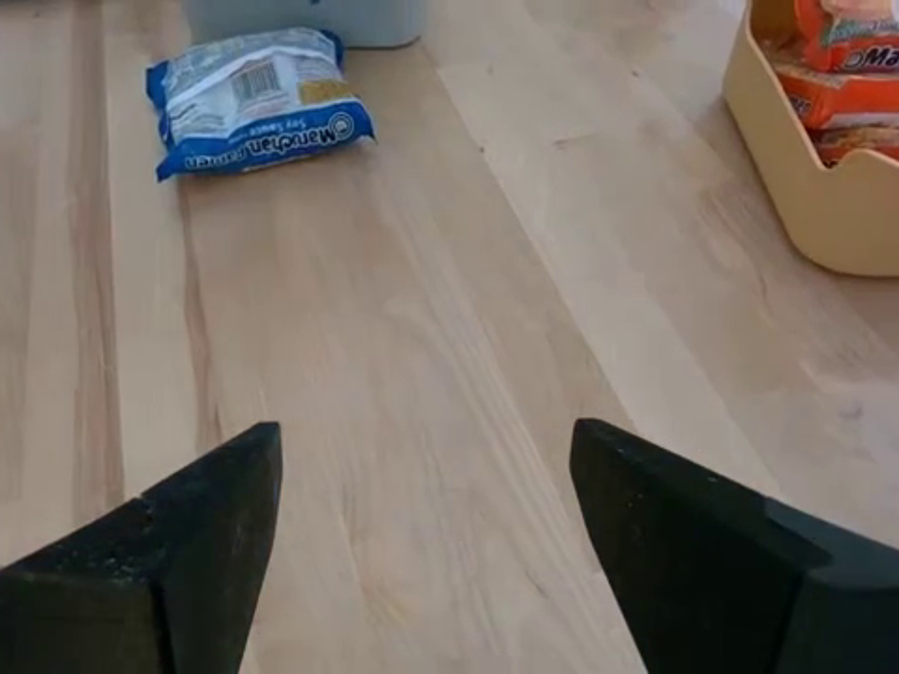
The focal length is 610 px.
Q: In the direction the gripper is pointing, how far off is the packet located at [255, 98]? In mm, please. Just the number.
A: 293
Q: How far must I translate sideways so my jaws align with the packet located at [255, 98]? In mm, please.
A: left by 77
